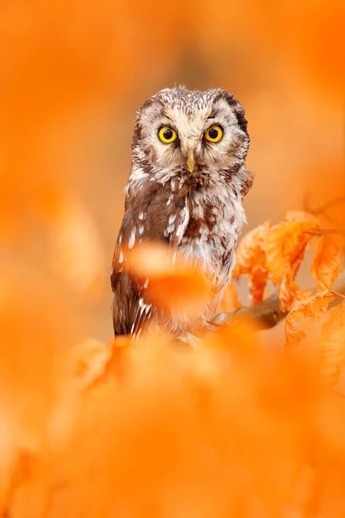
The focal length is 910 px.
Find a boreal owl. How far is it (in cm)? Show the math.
Pixel: (184, 195)
Endpoints: (137, 335), (208, 90)
Size in the image = sqrt((208 - 137)^2 + (335 - 90)^2) = 255 px
Physical size: about 21.0 cm
Distance from the camera = focal length * physical size / size in the image = 910 * 21.0 / 255 = 74.9 cm
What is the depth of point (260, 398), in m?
0.548
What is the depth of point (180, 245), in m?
0.750
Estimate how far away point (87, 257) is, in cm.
65.7
